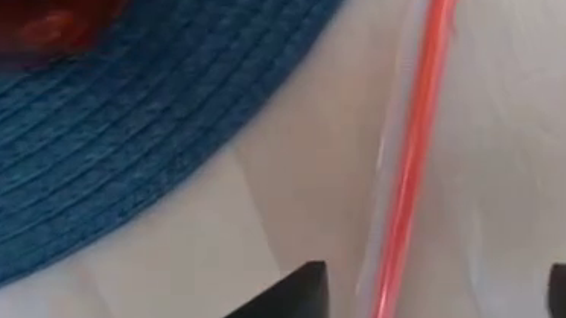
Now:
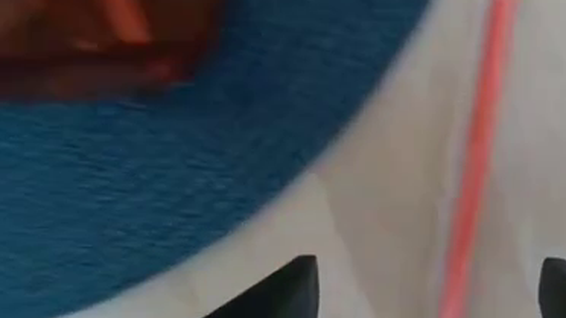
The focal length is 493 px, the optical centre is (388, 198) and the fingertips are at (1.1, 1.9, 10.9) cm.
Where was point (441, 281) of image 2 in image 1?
[376, 272]
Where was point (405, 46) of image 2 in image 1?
[340, 7]
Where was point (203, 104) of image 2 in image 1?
[99, 68]
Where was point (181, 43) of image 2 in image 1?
out of view
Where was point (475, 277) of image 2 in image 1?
[410, 270]
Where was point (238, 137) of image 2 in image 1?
[138, 107]
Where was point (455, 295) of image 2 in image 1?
[391, 290]
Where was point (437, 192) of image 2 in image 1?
[372, 172]
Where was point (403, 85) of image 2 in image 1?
[335, 54]
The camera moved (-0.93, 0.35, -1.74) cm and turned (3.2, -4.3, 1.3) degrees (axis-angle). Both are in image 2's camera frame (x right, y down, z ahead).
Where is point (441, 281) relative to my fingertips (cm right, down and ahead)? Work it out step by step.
In image 1: (376, 272)
Lens distortion: small
With the camera's turn undone = (376, 272) rotated by (-3.2, 4.3, -1.3) degrees = (415, 300)
Parallax in x = 415 - 441 = -26 px
Pixels from centre = 415 - 388 = 27 px
Depth = (focal length * move right - pixels from centre * move ahead) / parallax = (493 * (-0.93) - 27 * (-1.74)) / (-26) = (-458.49 - (-46.98)) / (-26) = -411.51 / (-26) = 15.8 cm
Right of the camera = (x - centre x) * depth / focal length = (441 - 388) * 15.8 / 493 = 1.7 cm
Down from the camera = (y - centre y) * depth / focal length = (281 - 198) * 15.8 / 493 = 2.7 cm
Offset = (right, down, depth) - fingertips = (1.7, 2.7, 15.8) - (1.1, 1.9, 10.9) = (0.6, 0.8, 4.9) cm
If I closed now, would that point be between the fingertips? no
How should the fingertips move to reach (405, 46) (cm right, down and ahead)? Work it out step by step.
In image 1: (340, 7)
Lens distortion: small
With the camera's turn undone = (340, 7) rotated by (-3.2, 4.3, -1.3) degrees = (374, 40)
Parallax in x = 374 - 405 = -31 px
Pixels from centre = 374 - 388 = -14 px
Depth = (focal length * move right - pixels from centre * move ahead) / parallax = (493 * (-0.93) - (-14) * (-1.74)) / (-31) = (-458.49 - 24.36) / (-31) = -482.85 / (-31) = 15.6 cm
Right of the camera = (x - centre x) * depth / focal length = (405 - 388) * 15.6 / 493 = 0.5 cm
Down from the camera = (y - centre y) * depth / focal length = (46 - 198) * 15.6 / 493 = -4.8 cm
Offset = (right, down, depth) - fingertips = (0.5, -4.8, 15.6) - (1.1, 1.9, 10.9) = (-0.6, -6.7, 4.7) cm
If I closed now, would that point be between the fingertips? no
